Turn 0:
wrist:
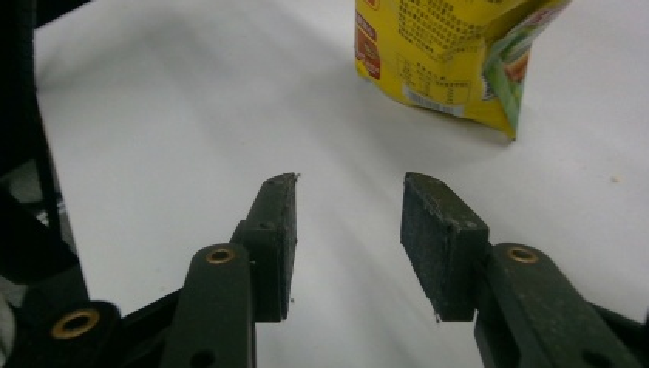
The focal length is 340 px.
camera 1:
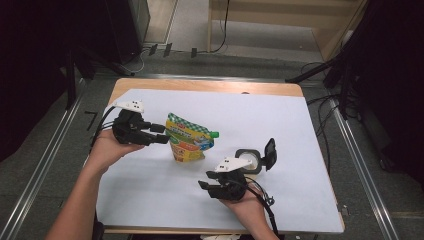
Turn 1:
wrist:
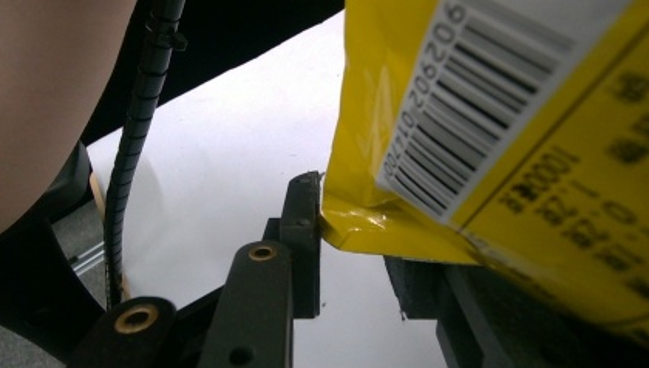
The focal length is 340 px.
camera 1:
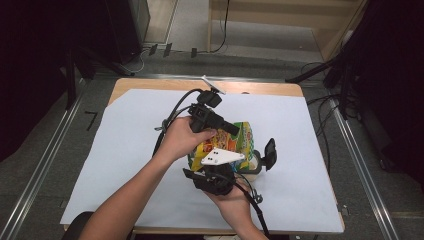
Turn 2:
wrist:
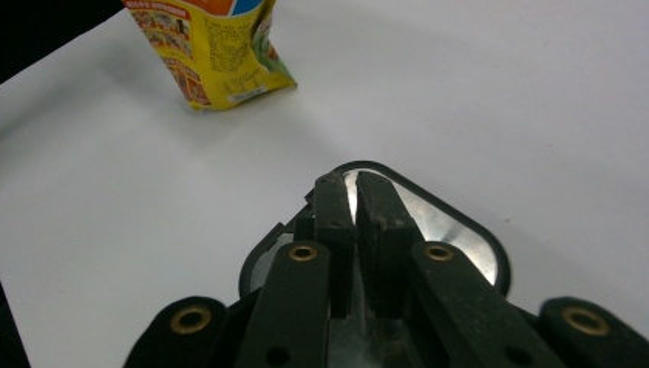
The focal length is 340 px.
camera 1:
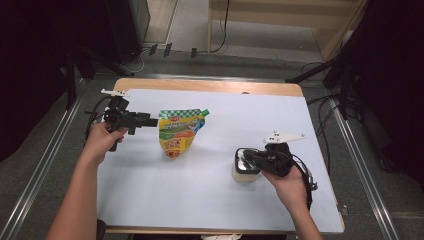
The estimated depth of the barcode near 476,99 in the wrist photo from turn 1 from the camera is 4.9cm.
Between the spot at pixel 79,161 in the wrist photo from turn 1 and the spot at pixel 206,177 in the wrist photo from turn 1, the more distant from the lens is the spot at pixel 206,177 in the wrist photo from turn 1.
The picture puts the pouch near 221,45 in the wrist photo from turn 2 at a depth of 22.3cm.
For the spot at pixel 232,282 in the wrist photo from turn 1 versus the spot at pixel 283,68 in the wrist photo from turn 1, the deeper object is the spot at pixel 283,68 in the wrist photo from turn 1.
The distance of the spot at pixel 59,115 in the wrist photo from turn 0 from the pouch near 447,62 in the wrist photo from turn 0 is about 27.7cm.
